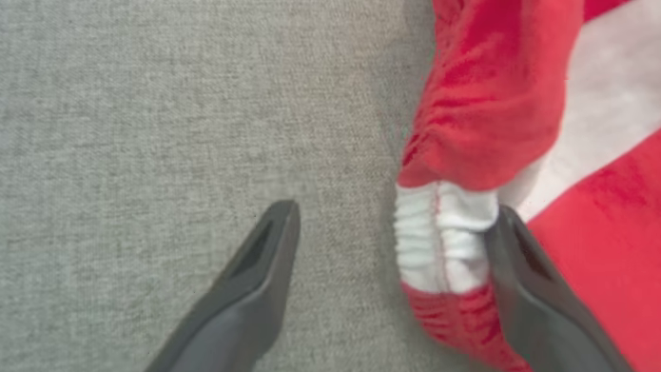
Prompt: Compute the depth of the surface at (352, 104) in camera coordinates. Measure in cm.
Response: Around 14.3 cm.

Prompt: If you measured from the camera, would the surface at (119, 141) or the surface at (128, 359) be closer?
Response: The surface at (128, 359).

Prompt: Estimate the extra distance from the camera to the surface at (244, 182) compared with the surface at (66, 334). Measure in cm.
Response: Around 2.3 cm.

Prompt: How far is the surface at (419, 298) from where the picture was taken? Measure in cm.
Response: Around 10.6 cm.

